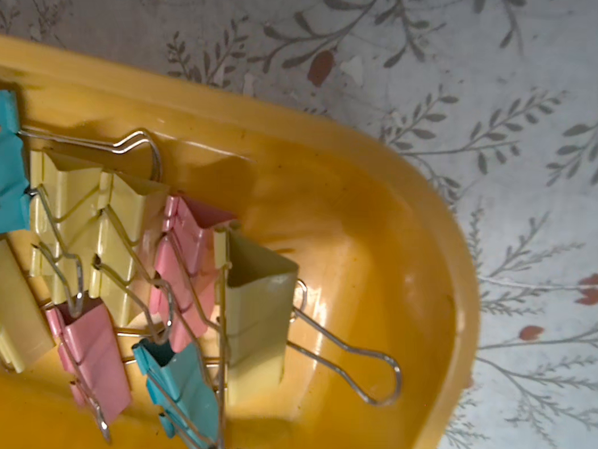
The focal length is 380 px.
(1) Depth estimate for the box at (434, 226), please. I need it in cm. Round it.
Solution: about 9 cm
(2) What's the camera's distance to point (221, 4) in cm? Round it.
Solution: about 13 cm
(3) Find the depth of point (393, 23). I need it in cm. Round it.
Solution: about 14 cm
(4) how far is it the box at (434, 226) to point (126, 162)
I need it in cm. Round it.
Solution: about 11 cm
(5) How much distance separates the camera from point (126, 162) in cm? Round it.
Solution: about 14 cm
